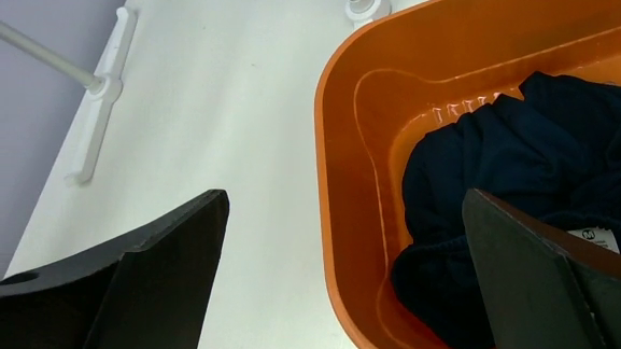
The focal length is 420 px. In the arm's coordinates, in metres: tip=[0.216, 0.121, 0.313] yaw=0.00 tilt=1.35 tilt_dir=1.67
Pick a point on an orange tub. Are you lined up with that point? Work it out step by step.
Orange tub: pixel (596, 11)
Spot straight below the gripper: (467, 284)
Gap right in the image ≈ 0.143 m
Gap up in the image ≈ 0.211 m
Image right, in the arm's axes = (cos(yaw), sin(yaw)) = (cos(0.00), sin(0.00)) = (1.000, 0.000)
Image up, in the arm's axes = (-sin(yaw), cos(yaw)) = (0.000, 1.000)
Move = gap right × image right + gap up × image up = 0.143 × (1.000, 0.000) + 0.211 × (0.000, 1.000) = (0.143, 0.211) m
Goal = tip + move = (0.216, 0.121) + (0.143, 0.211) = (0.359, 0.332) m
Length of the move = √(0.143² + 0.211²) = 0.255 m
Lined up (within 0.02 m)? 0.255 ≥ 0.02, so no
